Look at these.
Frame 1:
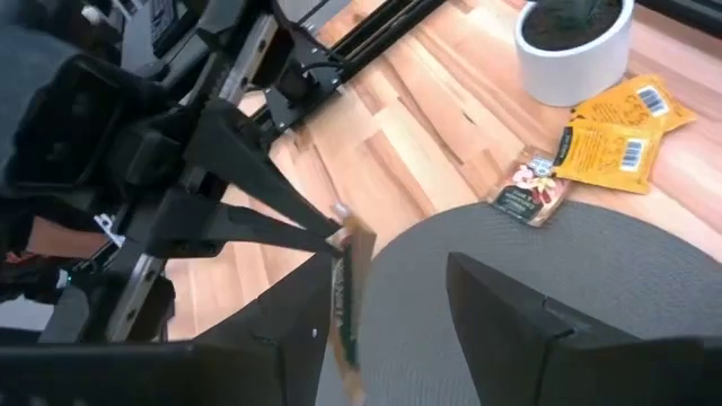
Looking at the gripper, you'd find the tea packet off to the right in this shot.
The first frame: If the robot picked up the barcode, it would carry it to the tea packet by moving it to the left in the frame.
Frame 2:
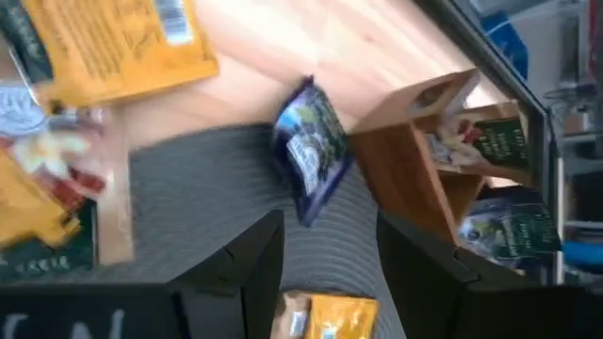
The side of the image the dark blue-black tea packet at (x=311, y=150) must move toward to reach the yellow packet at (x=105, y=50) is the left.
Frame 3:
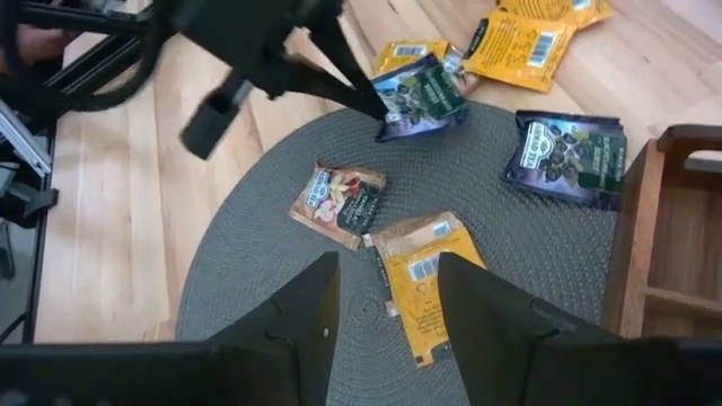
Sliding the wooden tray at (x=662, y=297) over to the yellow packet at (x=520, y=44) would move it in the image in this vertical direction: up.
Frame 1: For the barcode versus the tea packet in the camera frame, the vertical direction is up.
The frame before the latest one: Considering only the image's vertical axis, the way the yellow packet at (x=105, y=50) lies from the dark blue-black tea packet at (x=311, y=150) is up.
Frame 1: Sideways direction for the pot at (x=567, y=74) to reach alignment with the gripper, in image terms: left.
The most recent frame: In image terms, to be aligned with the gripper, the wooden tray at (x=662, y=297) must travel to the left.
